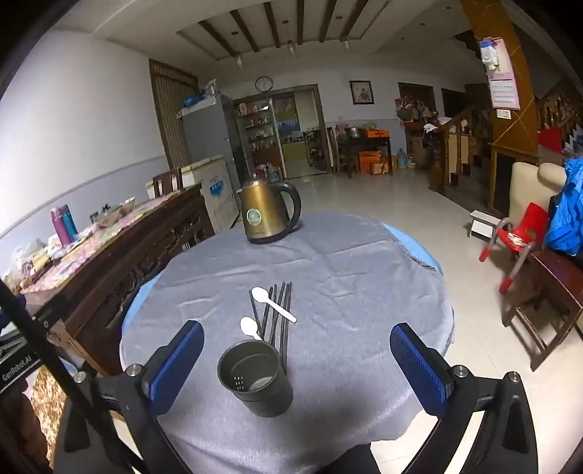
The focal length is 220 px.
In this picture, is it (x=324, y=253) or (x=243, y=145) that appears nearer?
(x=324, y=253)

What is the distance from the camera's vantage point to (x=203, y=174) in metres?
1.933

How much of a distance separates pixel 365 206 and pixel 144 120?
2788 millimetres

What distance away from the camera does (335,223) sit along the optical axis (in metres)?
0.775

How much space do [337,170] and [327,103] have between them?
58.99 inches

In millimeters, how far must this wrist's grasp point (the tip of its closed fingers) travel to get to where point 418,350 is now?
72

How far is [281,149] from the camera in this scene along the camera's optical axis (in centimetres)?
453.4

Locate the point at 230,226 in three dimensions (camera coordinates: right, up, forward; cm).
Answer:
(-77.9, 35.8, 259.1)

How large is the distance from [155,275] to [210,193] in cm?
156.7

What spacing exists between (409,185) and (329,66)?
3.023 meters

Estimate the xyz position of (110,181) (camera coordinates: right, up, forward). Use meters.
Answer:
(-1.565, 0.634, 1.324)

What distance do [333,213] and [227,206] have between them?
78.80 inches

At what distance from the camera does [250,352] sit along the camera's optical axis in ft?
0.919

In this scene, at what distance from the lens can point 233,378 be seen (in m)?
0.265

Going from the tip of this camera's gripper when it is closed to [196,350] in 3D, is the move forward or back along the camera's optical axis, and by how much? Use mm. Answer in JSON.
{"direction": "back", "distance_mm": 33}

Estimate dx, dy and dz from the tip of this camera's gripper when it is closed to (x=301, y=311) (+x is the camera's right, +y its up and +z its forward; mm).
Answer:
(12, -75, 315)

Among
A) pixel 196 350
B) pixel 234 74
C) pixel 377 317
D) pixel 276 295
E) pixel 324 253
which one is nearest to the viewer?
pixel 196 350

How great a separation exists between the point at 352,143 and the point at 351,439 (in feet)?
14.174

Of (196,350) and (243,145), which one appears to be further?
(243,145)

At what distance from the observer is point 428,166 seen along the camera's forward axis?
3.741 metres

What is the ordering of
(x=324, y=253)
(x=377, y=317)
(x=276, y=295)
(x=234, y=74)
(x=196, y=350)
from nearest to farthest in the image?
(x=196, y=350) → (x=377, y=317) → (x=276, y=295) → (x=324, y=253) → (x=234, y=74)

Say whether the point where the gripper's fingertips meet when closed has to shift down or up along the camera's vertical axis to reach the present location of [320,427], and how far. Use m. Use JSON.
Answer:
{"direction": "down", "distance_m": 0.195}

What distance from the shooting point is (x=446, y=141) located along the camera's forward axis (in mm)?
2222

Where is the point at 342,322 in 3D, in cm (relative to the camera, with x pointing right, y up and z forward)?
(8.8, -12.3, 39.8)

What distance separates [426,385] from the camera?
6.5 cm

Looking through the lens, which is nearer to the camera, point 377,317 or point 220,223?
point 377,317

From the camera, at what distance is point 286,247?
0.690 meters
